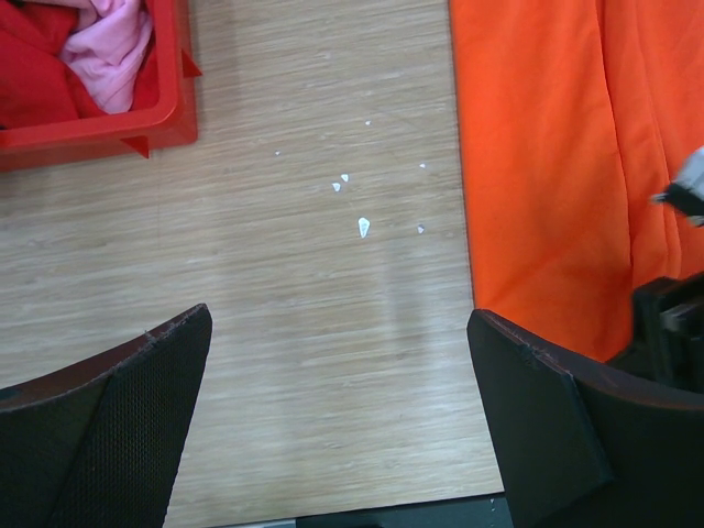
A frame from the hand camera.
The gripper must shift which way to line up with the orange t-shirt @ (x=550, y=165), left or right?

I'm going with right.

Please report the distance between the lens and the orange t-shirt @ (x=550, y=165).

It's about 13.7 inches away.

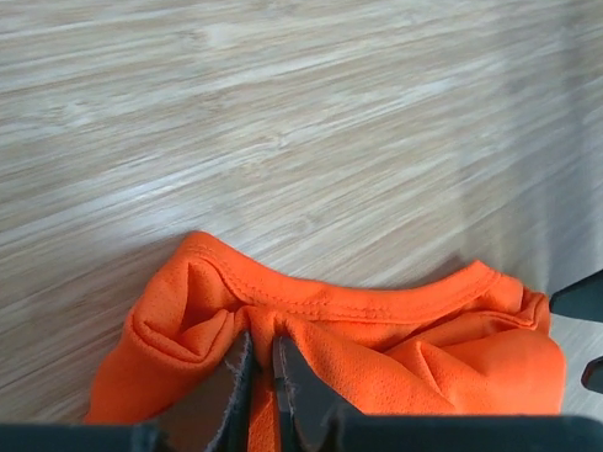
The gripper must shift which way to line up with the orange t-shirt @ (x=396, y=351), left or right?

I'm going with right.

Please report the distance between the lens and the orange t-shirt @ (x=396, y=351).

It's about 6.9 inches away.

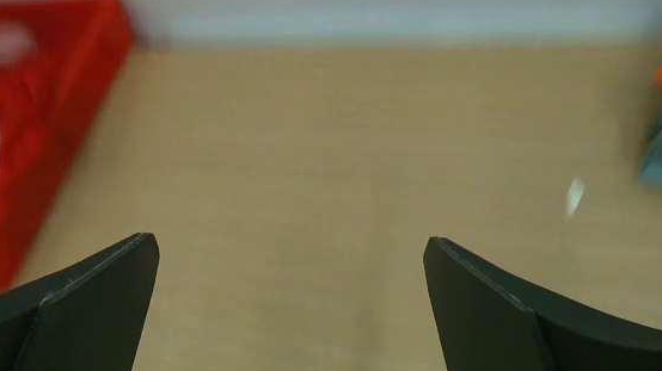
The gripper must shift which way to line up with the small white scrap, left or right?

I'm going with right.

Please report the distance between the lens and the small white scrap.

It's about 16.5 inches away.

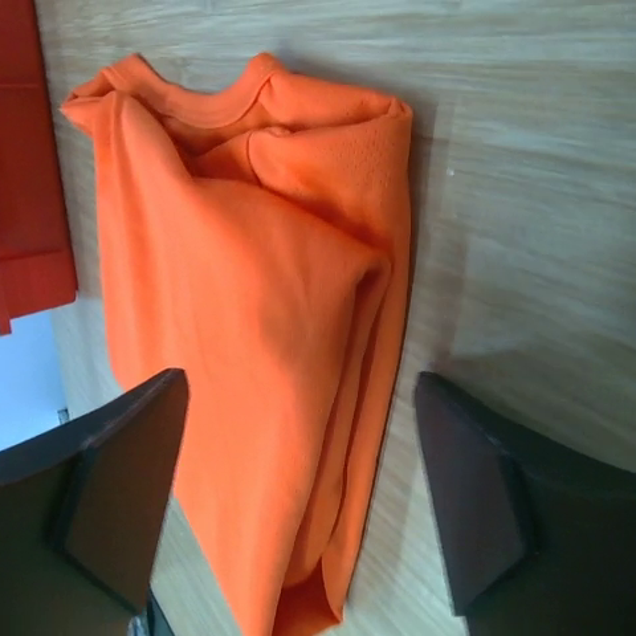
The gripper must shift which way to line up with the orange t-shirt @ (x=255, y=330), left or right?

I'm going with left.

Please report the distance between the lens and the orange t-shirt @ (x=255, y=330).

It's about 6.4 inches away.

